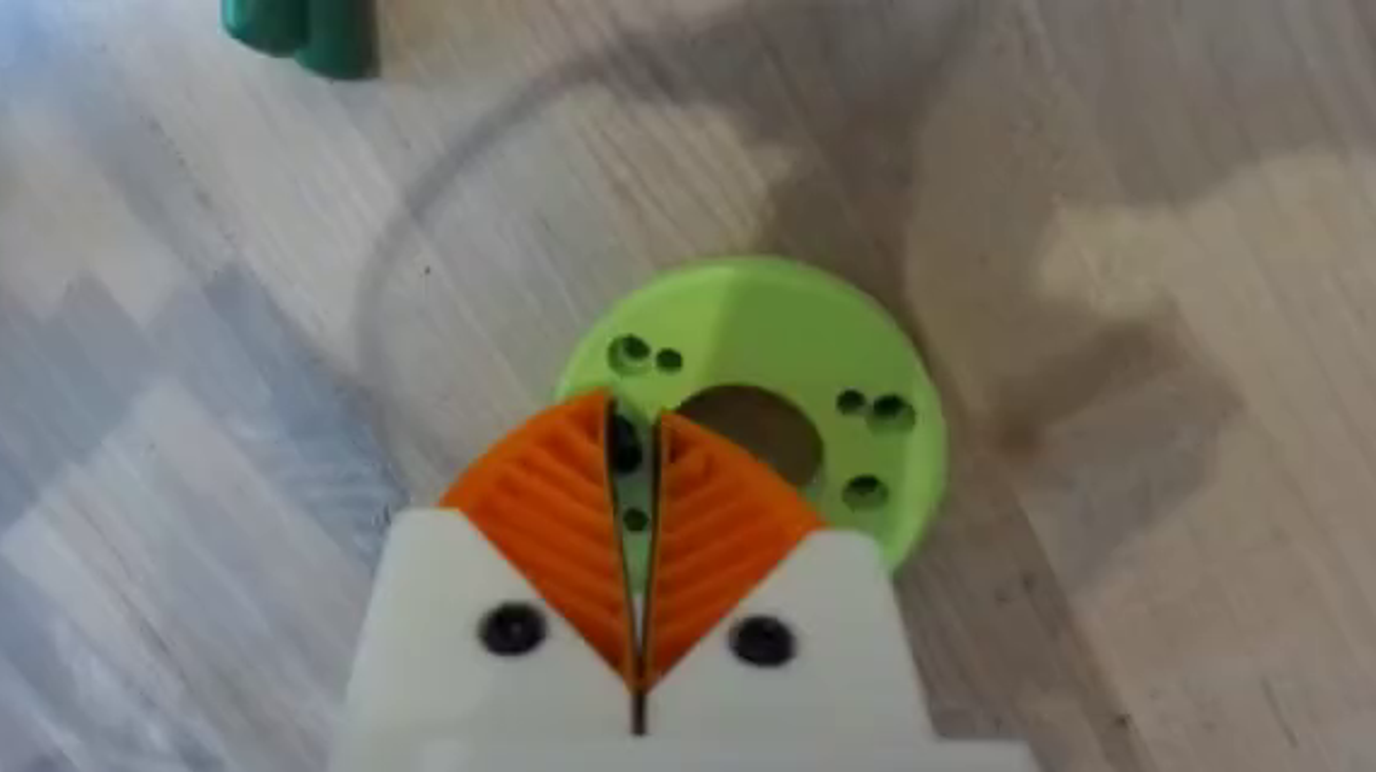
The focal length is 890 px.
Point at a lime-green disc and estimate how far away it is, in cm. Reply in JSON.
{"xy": [761, 413], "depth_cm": 19.9}
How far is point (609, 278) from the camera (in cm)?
20.8
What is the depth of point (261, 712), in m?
0.283
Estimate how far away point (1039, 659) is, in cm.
21.9
